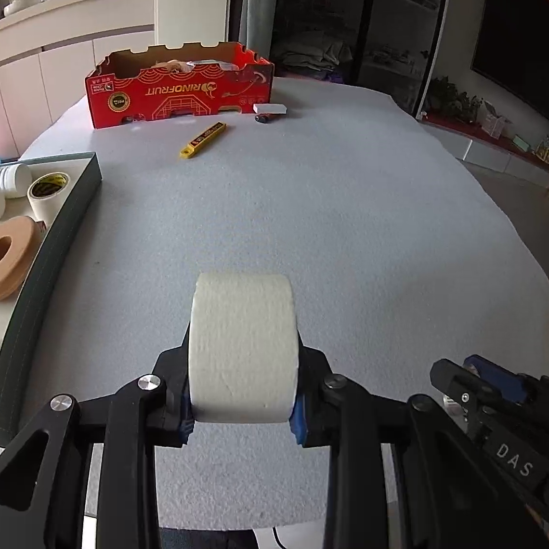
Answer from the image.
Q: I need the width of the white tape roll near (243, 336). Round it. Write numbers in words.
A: Three centimetres
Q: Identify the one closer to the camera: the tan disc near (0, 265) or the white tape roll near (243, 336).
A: The white tape roll
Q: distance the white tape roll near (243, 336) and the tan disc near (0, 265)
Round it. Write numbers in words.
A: Twenty-one centimetres
